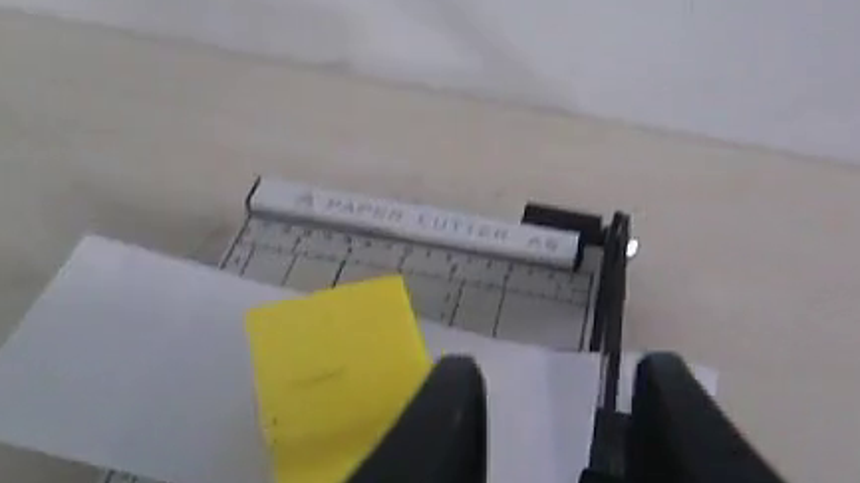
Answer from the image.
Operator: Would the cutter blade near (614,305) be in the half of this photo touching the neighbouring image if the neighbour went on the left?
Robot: no
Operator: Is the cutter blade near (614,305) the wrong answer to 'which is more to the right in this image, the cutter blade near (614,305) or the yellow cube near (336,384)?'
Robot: no
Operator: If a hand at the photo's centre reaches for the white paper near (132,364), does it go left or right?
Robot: left
